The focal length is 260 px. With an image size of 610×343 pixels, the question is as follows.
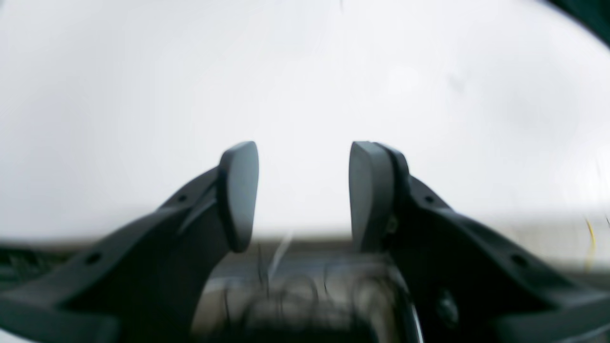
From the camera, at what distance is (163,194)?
0.21 meters

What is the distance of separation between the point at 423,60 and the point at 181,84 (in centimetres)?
21.1

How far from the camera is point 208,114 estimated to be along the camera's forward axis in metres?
0.22

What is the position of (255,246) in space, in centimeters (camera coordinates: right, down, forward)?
(-4.0, 5.3, 19.1)

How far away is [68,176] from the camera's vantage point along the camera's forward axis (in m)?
0.23

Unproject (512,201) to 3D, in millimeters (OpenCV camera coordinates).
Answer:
(145, 20, 185)

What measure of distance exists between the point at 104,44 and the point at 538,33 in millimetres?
395

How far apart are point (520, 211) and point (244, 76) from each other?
241 mm

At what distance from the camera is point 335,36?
22.7cm

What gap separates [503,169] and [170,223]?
21.7cm

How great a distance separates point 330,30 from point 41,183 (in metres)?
0.29

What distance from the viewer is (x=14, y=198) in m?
0.23

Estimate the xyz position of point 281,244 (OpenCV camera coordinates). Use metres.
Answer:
(-0.021, 0.051, 0.189)

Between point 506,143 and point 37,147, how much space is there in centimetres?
40.3

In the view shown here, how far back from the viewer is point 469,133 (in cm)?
19.7

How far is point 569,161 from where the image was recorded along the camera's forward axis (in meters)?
0.19

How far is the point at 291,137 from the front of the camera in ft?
0.69

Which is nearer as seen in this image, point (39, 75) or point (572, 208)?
point (572, 208)

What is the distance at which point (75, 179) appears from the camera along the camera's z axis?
0.737ft
